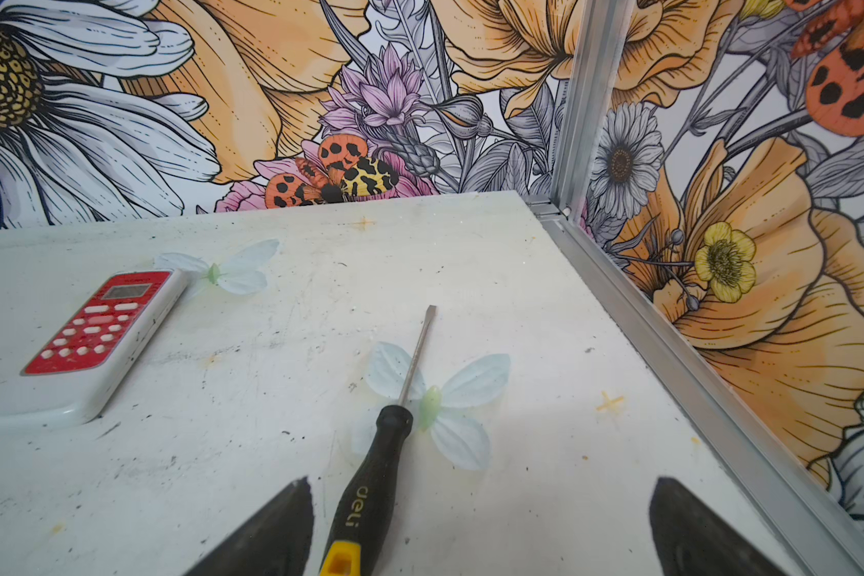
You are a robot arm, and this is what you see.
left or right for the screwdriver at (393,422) left
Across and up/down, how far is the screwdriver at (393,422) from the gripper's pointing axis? left by 5.0 cm, down by 6.1 cm
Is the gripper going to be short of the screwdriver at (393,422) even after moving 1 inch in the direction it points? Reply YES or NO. YES
